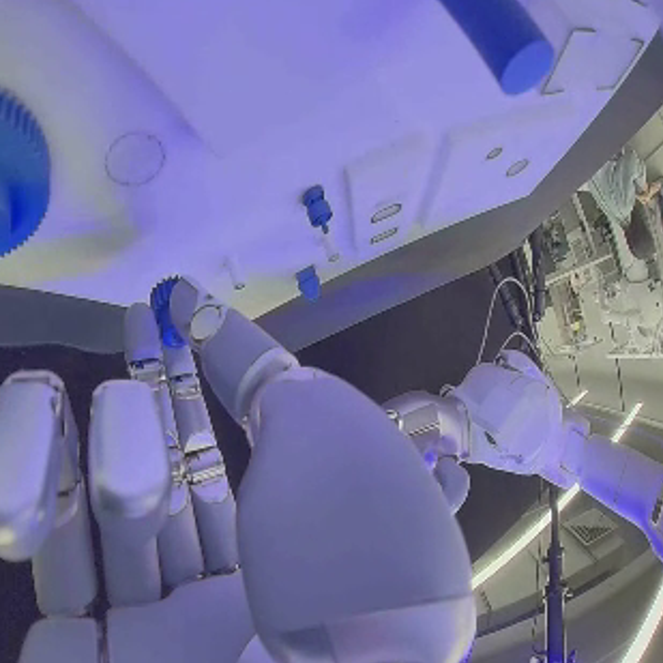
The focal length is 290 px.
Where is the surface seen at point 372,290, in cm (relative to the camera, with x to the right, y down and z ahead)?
(6.5, -5.2, 46.6)

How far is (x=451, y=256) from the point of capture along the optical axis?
18.13 inches

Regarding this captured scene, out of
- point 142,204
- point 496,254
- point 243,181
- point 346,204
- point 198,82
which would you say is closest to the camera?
point 198,82

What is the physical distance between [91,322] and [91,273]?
0.058 metres

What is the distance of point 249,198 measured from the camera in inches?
5.79

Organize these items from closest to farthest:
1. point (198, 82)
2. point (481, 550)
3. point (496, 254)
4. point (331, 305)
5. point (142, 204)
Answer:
point (198, 82) < point (142, 204) < point (331, 305) < point (496, 254) < point (481, 550)

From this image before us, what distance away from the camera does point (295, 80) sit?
0.265 ft

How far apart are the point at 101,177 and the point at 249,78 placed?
64 millimetres

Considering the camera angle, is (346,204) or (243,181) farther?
(346,204)

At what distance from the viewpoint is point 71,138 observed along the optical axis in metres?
0.062

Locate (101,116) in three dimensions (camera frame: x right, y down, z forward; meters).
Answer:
(-0.066, -0.060, 0.065)

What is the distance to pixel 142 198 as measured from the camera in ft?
0.345

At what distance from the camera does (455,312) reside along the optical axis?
0.743 m

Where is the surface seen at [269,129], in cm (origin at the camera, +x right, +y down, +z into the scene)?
(-1.9, -5.9, 9.6)

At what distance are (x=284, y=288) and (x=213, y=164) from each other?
0.180m

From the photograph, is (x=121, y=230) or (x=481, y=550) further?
(x=481, y=550)

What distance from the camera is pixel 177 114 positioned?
0.272ft

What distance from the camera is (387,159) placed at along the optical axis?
0.158 m

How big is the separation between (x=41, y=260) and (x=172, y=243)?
71 millimetres

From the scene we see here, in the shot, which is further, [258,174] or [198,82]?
[258,174]

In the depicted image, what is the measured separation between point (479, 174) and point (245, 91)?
0.194 metres

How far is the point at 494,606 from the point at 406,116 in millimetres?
3536

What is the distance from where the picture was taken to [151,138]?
8.4cm
